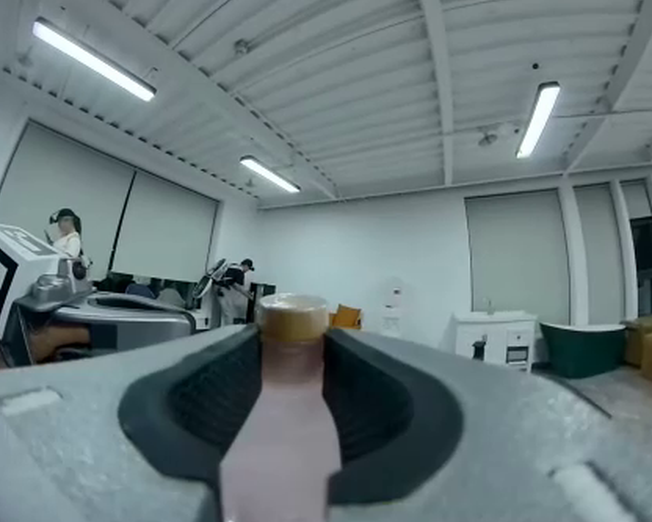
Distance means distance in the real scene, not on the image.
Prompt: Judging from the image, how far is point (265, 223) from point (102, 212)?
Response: 379 cm

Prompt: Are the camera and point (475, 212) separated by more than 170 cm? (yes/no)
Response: yes

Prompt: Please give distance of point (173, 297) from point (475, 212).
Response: 598 cm

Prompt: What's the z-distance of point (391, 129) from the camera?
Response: 286 cm

